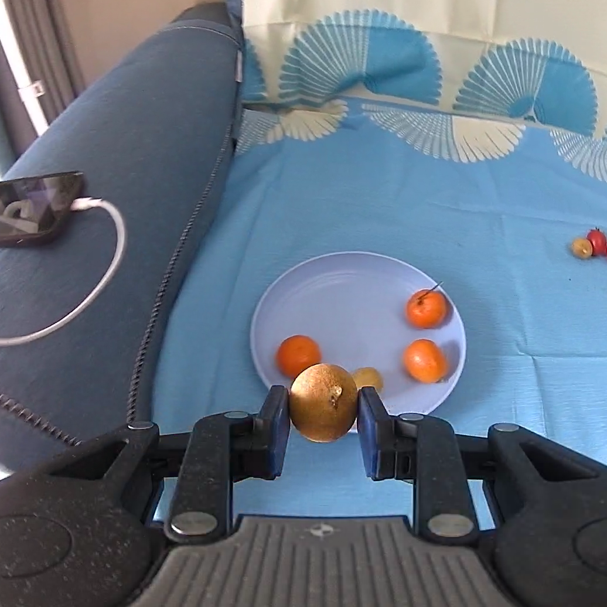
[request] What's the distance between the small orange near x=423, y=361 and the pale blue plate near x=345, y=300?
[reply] 4.2in.
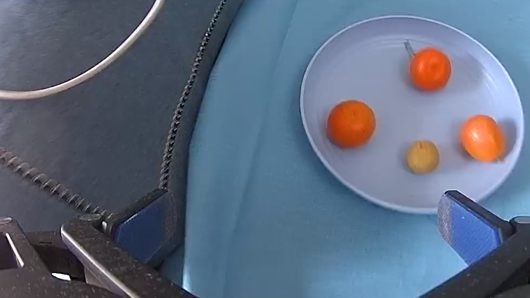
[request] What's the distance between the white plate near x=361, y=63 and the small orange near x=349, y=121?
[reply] 3.1in.
